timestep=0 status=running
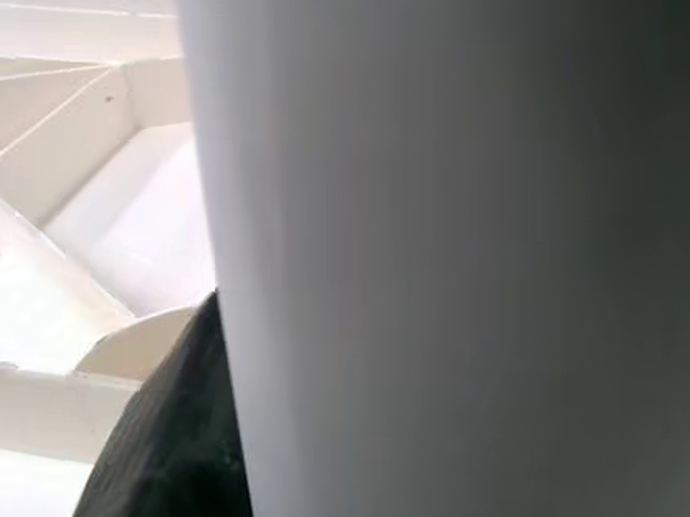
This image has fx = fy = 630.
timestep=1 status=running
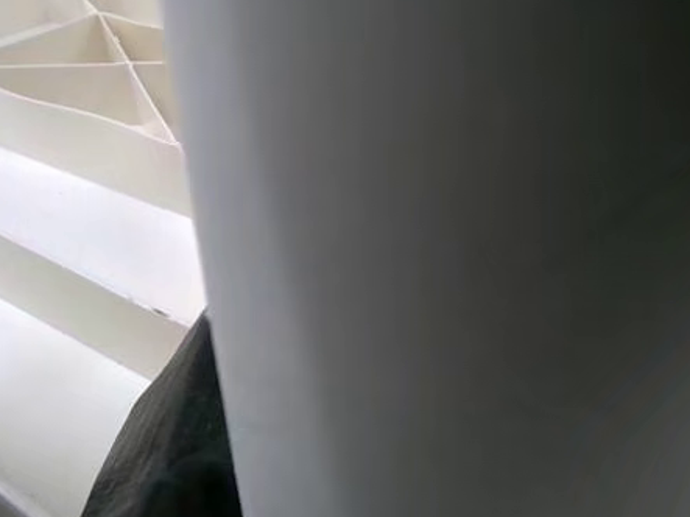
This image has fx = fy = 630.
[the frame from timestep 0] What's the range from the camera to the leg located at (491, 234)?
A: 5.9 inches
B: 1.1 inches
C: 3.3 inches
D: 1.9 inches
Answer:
D: 1.9 inches
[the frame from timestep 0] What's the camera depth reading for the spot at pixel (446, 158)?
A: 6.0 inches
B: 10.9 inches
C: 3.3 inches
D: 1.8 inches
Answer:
D: 1.8 inches
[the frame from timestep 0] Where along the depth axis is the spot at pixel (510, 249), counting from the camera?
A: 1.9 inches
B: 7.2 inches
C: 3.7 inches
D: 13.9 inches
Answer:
A: 1.9 inches
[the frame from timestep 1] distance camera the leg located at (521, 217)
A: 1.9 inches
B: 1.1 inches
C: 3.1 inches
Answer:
A: 1.9 inches
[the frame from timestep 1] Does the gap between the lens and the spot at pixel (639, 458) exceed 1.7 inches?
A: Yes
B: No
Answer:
A: Yes
